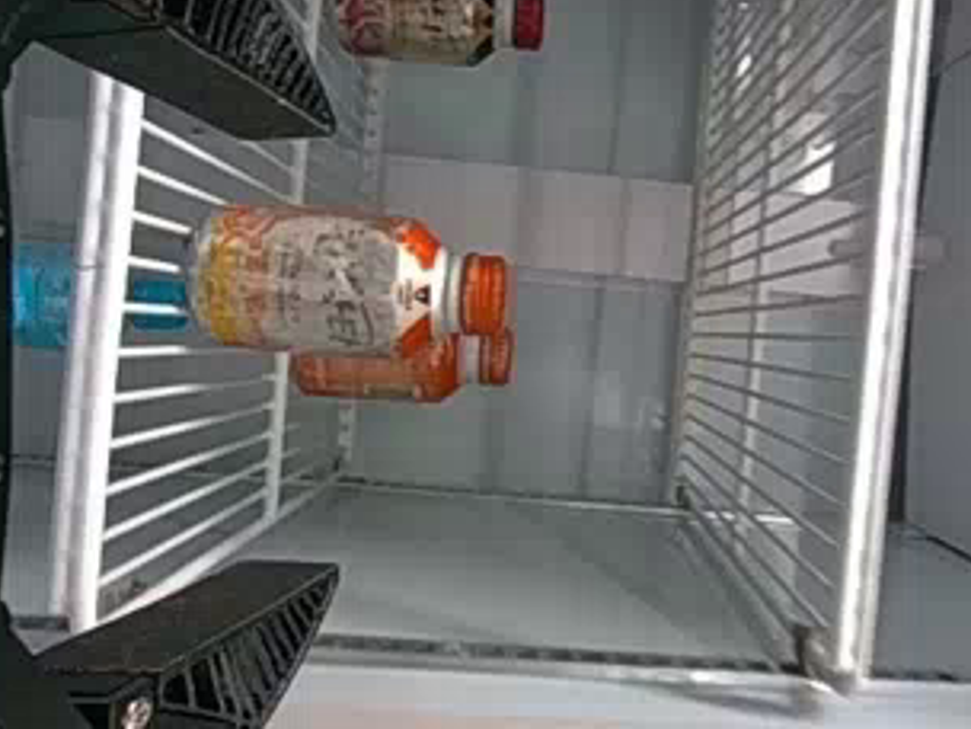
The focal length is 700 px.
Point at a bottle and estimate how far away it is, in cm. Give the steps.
Position in the image: (321, 279)
Edges: (189, 275), (511, 287)
Span in pixels = √((511 − 189)² + (287 − 275)²) = 322 px
Actual span ≈ 13.4 cm
Distance = focal length × actual span ÷ span in pixels = 700 × 13.4 ÷ 322 = 29.1 cm
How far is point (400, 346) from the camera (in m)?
0.31
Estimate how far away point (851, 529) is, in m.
0.26
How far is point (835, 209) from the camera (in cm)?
59.1
